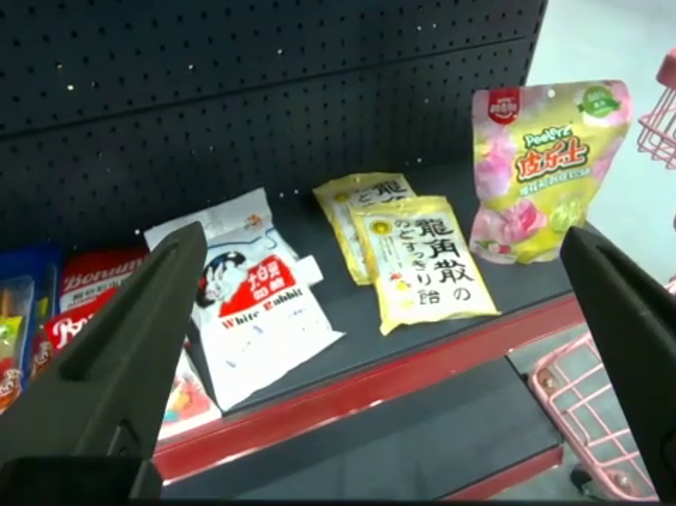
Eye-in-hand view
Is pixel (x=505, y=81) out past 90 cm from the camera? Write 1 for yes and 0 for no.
0
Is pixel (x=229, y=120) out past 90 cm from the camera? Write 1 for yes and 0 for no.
0
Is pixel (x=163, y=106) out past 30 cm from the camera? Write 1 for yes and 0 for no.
1
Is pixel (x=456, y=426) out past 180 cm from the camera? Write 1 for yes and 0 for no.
0
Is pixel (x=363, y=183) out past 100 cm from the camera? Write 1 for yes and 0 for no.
0
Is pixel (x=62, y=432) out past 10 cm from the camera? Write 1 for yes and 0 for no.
0
